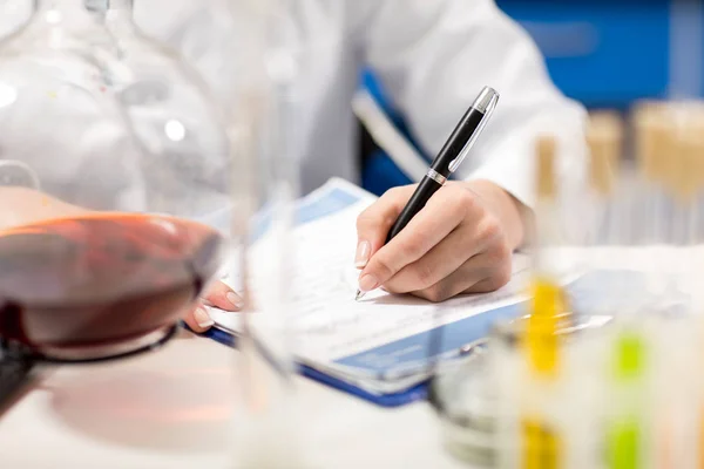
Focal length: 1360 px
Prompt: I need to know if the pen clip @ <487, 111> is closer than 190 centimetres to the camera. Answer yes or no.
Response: yes

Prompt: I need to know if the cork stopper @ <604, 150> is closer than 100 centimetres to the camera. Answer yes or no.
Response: yes

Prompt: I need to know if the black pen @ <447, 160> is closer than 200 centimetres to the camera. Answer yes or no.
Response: yes

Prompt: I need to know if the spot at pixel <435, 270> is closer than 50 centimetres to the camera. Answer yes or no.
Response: no

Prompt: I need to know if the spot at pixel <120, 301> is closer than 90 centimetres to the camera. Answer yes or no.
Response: yes

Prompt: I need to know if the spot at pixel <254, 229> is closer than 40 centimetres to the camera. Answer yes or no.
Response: no

